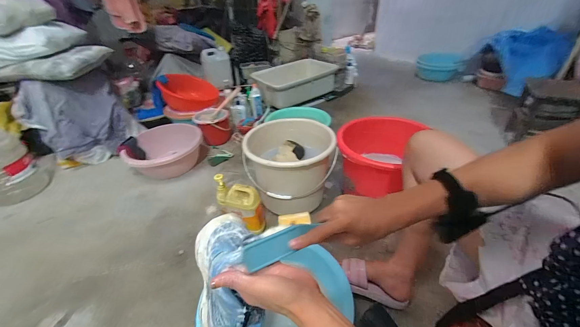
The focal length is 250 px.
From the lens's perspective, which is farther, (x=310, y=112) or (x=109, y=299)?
(x=310, y=112)

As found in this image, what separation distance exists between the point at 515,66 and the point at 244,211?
6.750ft

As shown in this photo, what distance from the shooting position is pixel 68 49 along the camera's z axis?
122.1 cm

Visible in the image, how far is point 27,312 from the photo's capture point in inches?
28.54

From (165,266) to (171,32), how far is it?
5.356ft

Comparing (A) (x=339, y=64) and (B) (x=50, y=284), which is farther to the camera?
(A) (x=339, y=64)

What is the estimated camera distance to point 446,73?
1991 mm

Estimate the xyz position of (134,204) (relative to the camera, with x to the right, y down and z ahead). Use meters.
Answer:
(-0.685, 0.180, 1.080)

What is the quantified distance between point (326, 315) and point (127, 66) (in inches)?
97.61

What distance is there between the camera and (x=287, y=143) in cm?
100.3

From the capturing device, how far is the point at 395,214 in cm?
33.8

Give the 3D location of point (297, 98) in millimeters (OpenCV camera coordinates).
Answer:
(55, -483, 1839)

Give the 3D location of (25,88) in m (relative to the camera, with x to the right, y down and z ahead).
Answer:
(-1.269, -0.360, 1.177)

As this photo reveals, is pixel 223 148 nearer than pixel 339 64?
Yes

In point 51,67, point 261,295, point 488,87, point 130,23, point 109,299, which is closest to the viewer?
point 261,295

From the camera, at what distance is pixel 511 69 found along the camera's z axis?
1.686 metres

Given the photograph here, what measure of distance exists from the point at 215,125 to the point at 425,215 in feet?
3.941

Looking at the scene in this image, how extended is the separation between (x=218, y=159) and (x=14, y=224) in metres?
0.953

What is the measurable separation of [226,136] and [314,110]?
1.774ft

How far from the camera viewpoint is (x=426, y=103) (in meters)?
1.827

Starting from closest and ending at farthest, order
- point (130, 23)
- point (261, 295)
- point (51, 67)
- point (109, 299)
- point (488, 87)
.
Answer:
point (261, 295), point (109, 299), point (51, 67), point (130, 23), point (488, 87)

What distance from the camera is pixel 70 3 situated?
165.2cm

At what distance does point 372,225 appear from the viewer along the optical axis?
13.27 inches
